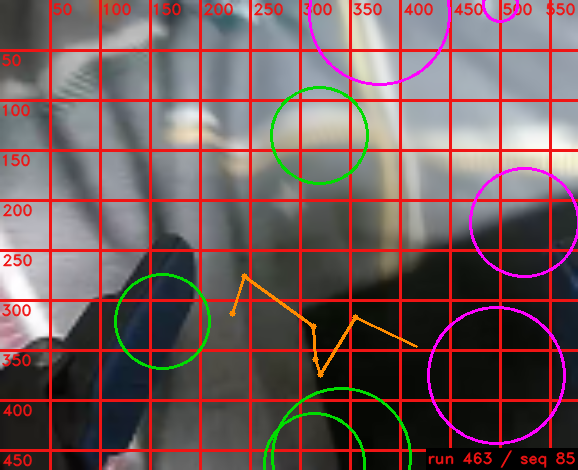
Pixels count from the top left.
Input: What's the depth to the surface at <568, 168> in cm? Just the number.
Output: 21.8
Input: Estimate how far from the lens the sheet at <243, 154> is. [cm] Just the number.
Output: 22.5
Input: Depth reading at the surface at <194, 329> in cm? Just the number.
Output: 18.1
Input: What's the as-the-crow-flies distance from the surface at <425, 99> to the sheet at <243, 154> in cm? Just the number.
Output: 9.0
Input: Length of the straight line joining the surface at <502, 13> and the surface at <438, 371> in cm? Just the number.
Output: 20.3
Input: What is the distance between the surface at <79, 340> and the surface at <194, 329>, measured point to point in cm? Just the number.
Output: 9.5
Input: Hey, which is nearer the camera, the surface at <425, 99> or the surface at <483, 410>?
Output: surface at <483, 410>
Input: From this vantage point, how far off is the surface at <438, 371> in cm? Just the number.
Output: 18.6
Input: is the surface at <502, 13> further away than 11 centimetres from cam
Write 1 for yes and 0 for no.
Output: 1
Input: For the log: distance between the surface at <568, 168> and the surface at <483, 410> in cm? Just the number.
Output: 11.6
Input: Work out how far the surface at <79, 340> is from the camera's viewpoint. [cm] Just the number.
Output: 8.7
